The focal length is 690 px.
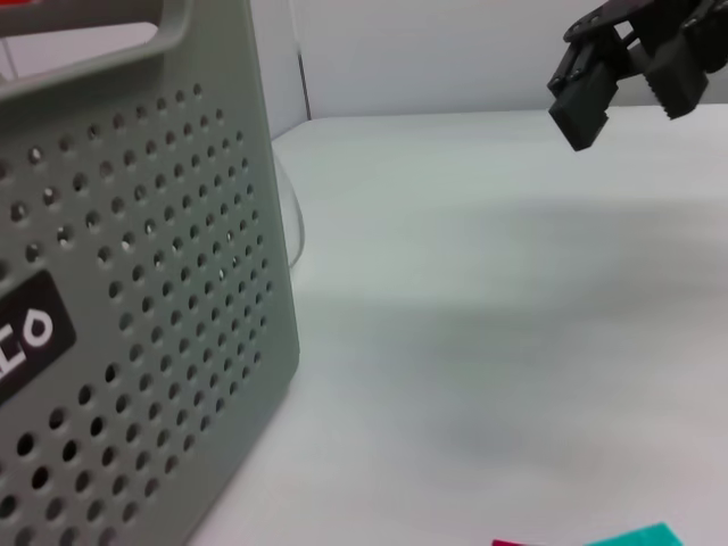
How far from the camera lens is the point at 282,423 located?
0.29 meters

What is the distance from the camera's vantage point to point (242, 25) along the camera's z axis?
0.806 feet

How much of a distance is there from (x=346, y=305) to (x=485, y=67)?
443 mm

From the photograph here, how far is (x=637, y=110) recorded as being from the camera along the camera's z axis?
646 millimetres

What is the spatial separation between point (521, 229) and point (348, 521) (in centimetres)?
25.5

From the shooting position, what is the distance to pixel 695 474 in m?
0.24

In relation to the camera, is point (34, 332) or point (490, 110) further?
point (490, 110)

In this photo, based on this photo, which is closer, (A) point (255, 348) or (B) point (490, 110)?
(A) point (255, 348)

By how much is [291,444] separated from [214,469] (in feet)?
0.14

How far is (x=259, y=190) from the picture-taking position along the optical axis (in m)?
0.26

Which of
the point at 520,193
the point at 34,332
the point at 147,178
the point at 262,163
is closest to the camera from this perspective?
the point at 34,332

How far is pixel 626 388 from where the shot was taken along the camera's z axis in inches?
11.16

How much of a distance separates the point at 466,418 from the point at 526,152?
354 millimetres

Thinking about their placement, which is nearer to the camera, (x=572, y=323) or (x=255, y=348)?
(x=255, y=348)

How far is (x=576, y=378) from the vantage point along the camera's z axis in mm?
294

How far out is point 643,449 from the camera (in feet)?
0.82

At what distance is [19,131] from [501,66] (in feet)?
2.09

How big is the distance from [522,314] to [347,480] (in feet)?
0.45

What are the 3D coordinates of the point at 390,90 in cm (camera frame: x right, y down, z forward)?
(3.8, -20.8, 77.2)

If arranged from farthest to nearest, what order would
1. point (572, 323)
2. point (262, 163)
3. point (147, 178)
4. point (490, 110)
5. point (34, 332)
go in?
point (490, 110)
point (572, 323)
point (262, 163)
point (147, 178)
point (34, 332)

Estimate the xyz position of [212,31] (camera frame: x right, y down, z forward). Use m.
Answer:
(-0.046, -0.079, 0.225)

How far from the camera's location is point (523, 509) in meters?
0.23

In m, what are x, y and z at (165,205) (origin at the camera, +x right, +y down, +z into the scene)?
(-0.057, -0.022, 0.209)
